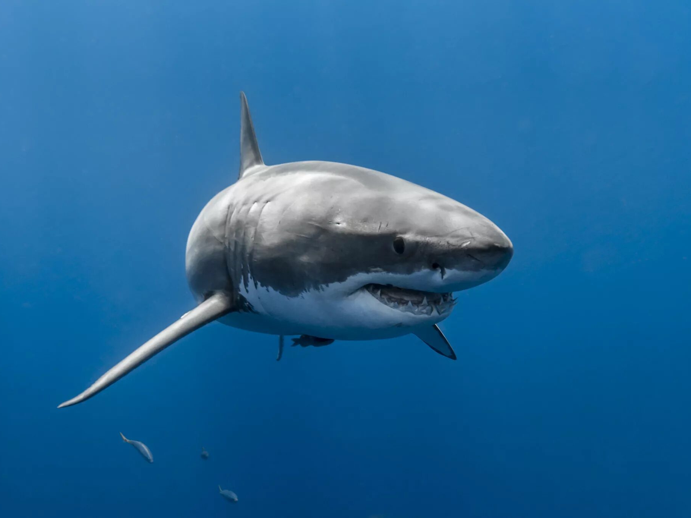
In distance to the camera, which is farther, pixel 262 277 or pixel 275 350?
pixel 275 350

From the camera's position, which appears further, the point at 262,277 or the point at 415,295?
the point at 262,277

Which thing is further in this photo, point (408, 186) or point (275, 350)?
point (275, 350)

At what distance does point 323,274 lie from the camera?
6.90 ft

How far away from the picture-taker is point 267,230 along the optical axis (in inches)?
96.9

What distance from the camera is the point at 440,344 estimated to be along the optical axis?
3.90 m

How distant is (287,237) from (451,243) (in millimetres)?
961

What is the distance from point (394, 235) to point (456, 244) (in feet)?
0.97

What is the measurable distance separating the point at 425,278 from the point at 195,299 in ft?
8.75

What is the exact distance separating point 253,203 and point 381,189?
98cm

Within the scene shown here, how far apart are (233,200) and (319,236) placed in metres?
1.29

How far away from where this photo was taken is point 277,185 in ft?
9.20

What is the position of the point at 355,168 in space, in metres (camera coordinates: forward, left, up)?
(2.57, -0.06, 0.54)

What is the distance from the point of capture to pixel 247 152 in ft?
14.6

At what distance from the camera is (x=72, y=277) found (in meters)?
15.5

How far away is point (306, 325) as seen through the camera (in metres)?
2.61

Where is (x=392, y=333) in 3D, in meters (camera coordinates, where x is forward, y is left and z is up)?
(2.32, -0.25, -0.40)

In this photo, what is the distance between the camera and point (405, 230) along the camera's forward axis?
183 cm

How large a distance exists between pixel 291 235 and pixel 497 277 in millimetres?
13125

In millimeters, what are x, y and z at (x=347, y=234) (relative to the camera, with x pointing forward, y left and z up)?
(2013, -8, 114)

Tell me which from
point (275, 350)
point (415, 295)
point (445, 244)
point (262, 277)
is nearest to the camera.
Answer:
point (445, 244)

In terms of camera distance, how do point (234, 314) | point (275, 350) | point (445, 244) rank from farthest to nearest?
point (275, 350) → point (234, 314) → point (445, 244)

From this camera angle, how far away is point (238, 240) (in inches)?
111
